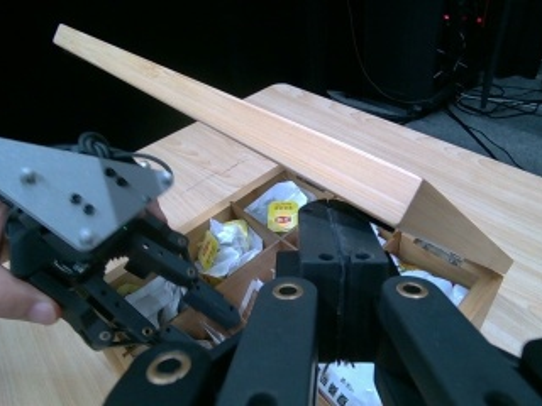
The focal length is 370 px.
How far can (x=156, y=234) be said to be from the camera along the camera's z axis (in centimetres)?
24.3

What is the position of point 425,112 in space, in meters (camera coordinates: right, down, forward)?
(0.752, -0.440, 1.731)

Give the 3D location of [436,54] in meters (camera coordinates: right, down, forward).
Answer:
(0.716, -0.642, 1.539)

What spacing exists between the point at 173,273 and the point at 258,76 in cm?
132.7

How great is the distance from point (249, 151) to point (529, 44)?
205.5 centimetres

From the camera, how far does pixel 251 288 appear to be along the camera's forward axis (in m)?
0.29

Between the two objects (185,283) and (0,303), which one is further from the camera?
(185,283)

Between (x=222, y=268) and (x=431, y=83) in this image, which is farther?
(x=431, y=83)

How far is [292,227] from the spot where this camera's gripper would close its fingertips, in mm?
226

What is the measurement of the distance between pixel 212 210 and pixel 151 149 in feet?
0.96

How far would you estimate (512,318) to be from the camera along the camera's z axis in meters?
0.30

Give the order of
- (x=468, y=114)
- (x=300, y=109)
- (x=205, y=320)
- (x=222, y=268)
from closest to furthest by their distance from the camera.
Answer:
(x=205, y=320), (x=222, y=268), (x=300, y=109), (x=468, y=114)

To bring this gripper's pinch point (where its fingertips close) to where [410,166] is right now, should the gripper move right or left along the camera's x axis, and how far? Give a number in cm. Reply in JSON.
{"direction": "right", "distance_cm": 16.5}

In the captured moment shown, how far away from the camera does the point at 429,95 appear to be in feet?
5.34

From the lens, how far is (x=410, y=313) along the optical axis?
6.1 cm

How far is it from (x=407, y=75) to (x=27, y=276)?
1703mm

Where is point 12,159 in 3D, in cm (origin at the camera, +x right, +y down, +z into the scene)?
(-11.2, -1.9, 16.7)

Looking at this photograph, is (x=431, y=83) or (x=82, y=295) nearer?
(x=82, y=295)

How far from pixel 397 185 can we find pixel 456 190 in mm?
400

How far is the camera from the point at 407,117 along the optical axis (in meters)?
1.70

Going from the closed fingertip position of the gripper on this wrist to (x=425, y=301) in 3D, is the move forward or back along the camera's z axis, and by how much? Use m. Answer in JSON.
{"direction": "back", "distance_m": 0.048}

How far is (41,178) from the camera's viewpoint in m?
0.17

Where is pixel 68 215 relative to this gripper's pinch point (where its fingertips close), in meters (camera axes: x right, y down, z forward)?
(-0.110, -0.001, 0.065)

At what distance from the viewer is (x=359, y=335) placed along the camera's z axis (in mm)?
78

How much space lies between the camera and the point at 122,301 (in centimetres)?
21.5

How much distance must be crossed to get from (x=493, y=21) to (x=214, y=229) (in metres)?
2.02

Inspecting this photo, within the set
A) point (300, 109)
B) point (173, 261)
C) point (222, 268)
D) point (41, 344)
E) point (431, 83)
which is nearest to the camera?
point (173, 261)
